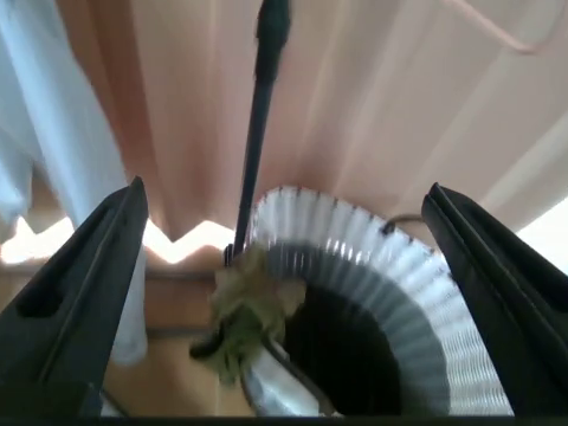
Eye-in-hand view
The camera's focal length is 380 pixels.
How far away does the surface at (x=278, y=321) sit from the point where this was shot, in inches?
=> 21.6 inches.
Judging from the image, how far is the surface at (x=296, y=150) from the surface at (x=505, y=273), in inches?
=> 26.8 inches.
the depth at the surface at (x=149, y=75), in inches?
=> 23.8 inches.
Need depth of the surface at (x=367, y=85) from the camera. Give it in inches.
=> 26.1 inches.
